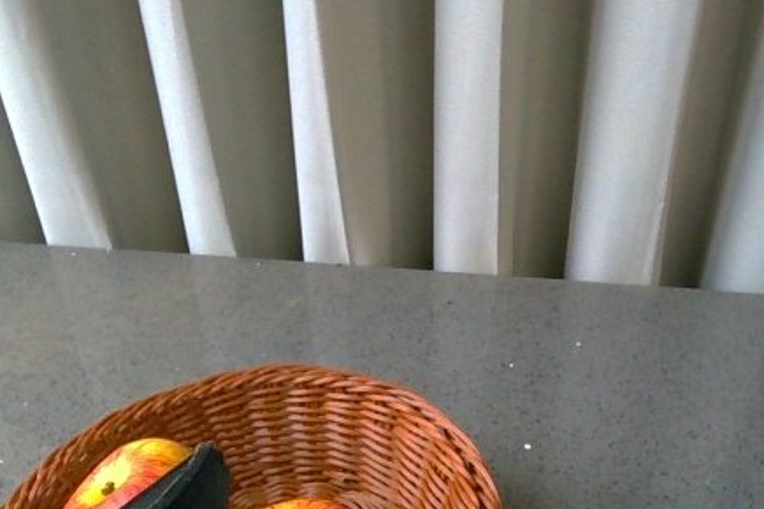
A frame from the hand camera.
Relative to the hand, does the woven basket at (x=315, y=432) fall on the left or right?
left

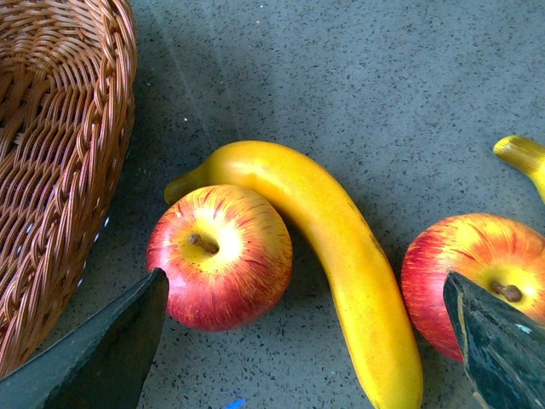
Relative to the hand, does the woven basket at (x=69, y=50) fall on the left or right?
left

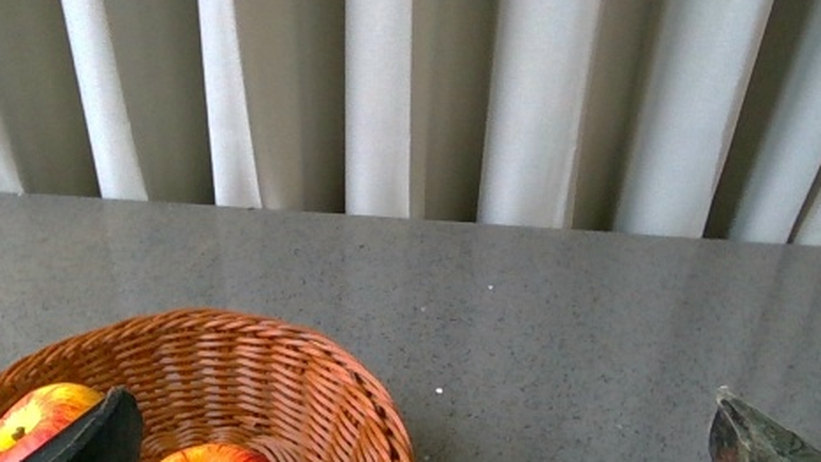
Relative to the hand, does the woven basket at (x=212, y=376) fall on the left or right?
left

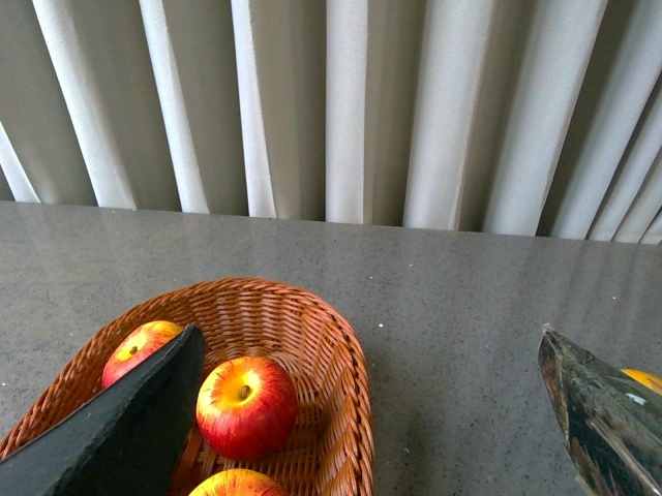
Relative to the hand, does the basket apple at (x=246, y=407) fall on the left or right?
left

